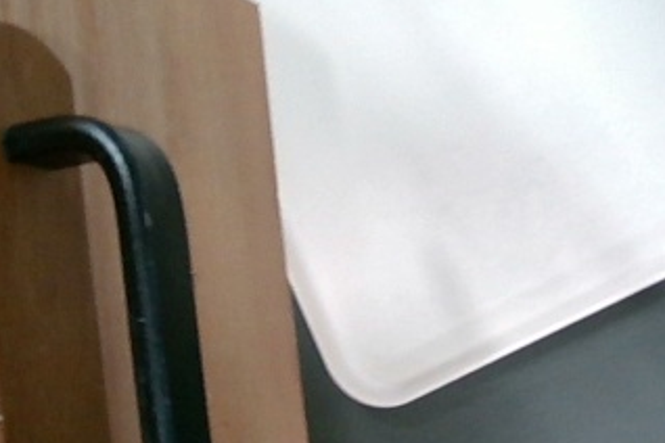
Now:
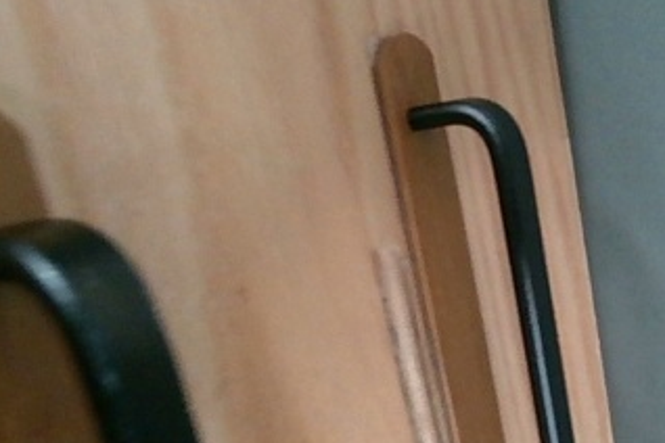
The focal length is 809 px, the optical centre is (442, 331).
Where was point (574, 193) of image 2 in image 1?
hidden
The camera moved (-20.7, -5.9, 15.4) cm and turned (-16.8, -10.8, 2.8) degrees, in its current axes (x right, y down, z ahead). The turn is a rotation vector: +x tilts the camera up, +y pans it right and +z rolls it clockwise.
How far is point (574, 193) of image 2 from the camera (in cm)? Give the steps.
Match in image 1: hidden, so can't triangulate
Depth by eye ≈ 36.7 cm
